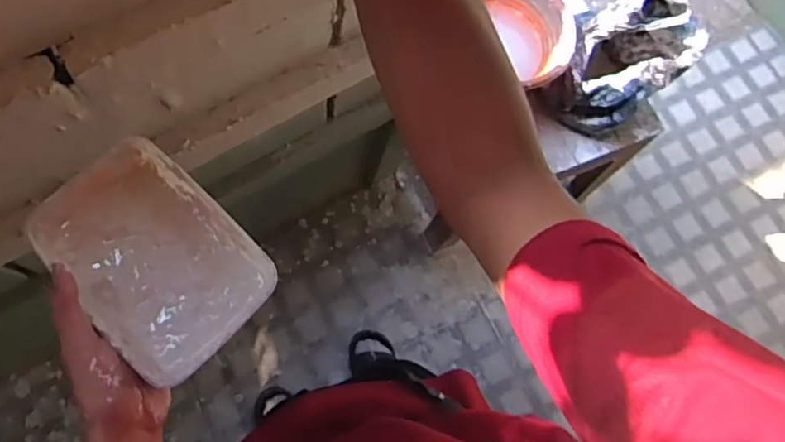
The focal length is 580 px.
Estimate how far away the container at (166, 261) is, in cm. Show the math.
Edge pixels: (66, 182), (226, 342)
Physical span ≈ 16.6 cm
Span in pixels = √((226 - 66)² + (342 - 182)²) = 226 px
Distance from the camera = focal length × physical span / span in pixels = 580 × 16.6 / 226 = 42.6 cm
